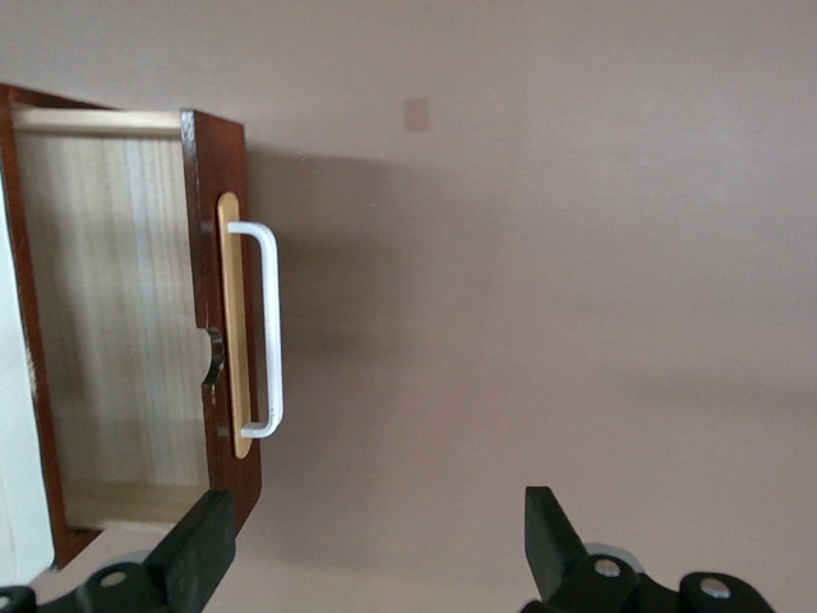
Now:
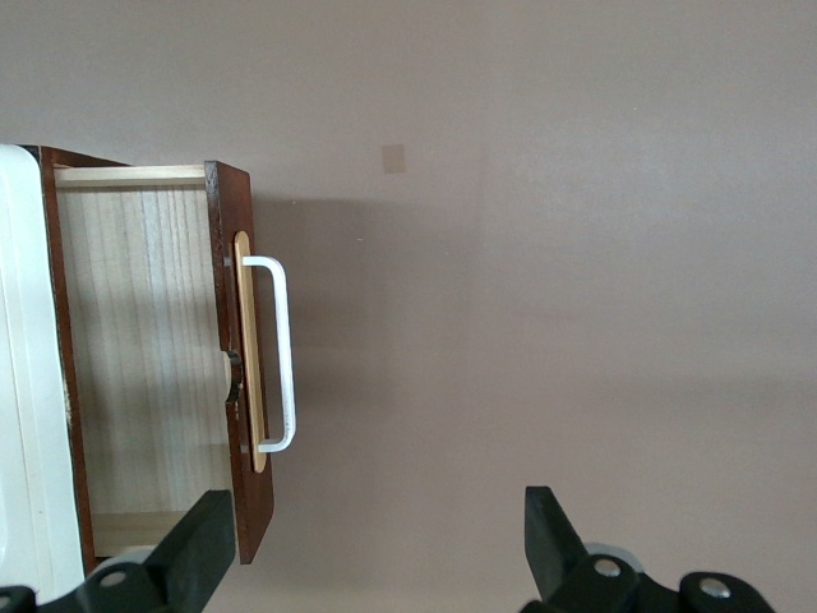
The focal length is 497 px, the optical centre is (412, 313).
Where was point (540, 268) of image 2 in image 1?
[575, 251]
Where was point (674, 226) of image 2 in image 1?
[740, 212]
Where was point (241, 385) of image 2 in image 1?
[222, 365]
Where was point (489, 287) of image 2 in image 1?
[514, 268]
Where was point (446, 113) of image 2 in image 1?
[480, 62]
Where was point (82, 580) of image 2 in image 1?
[53, 558]
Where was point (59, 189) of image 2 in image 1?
[27, 133]
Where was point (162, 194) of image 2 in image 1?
[147, 145]
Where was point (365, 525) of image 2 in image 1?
[363, 507]
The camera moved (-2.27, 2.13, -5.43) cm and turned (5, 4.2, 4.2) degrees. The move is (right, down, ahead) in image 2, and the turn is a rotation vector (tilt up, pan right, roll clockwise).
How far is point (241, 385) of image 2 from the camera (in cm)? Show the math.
In image 1: (222, 365)
Lens distortion: small
With the camera's turn undone = (222, 365) rotated by (-5, -4.2, -4.2) degrees = (182, 428)
Shift in x = 182 - 241 = -59 px
Pixels from centre = 182 - 412 = -230 px
Depth = (focal length * move right - pixels from centre * move ahead) / shift = (497 * (-2.27) - (-230) * (-5.43)) / (-59) = (-1128.19 - 1248.9) / (-59) = -2377.09 / (-59) = 40.3 cm
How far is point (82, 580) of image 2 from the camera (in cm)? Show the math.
In image 1: (53, 558)
Lens distortion: small
With the camera's turn undone = (53, 558) rotated by (-5, -4.2, -4.2) degrees = (-4, 662)
Shift in x = -4 - 82 = -86 px
Pixels from centre = -4 - 412 = -416 px
Depth = (focal length * move right - pixels from centre * move ahead) / shift = (497 * (-2.27) - (-416) * (-5.43)) / (-86) = (-1128.19 - 2258.88) / (-86) = -3387.07 / (-86) = 39.4 cm
